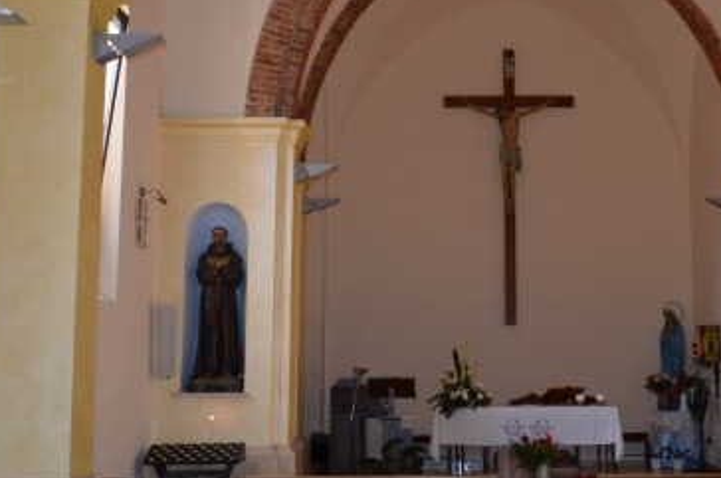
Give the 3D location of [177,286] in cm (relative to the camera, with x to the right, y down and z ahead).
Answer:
(-150, 39, 1126)

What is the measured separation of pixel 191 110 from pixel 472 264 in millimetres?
6882

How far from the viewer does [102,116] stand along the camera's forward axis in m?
7.61

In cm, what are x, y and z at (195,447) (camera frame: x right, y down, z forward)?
(-128, 163, 1070)

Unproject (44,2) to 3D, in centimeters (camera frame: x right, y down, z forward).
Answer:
(-167, -126, 731)

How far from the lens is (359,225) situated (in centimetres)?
1762

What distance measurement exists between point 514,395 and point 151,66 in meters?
7.97

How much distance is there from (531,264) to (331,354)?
2.85 metres

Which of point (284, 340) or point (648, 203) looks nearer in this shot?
point (284, 340)

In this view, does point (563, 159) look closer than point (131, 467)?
No

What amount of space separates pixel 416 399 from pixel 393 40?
468 centimetres

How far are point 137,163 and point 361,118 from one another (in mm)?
7596

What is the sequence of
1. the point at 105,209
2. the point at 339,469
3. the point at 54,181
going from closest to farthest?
1. the point at 54,181
2. the point at 105,209
3. the point at 339,469

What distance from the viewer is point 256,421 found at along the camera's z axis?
36.6ft

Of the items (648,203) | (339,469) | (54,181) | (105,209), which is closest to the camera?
(54,181)

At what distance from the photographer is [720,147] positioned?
15.9 meters

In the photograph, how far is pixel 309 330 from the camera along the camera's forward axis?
16489mm

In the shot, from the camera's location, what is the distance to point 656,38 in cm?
1683

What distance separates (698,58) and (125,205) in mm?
9059

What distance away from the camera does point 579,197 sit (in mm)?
17613

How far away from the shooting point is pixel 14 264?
717 centimetres

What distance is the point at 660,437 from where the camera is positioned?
1468 centimetres

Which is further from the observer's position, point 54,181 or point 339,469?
point 339,469
